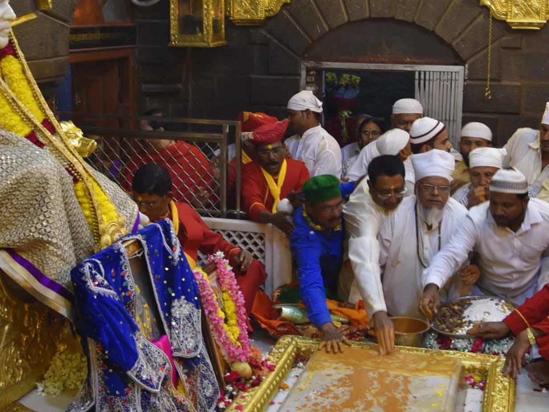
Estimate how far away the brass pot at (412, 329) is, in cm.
464.1
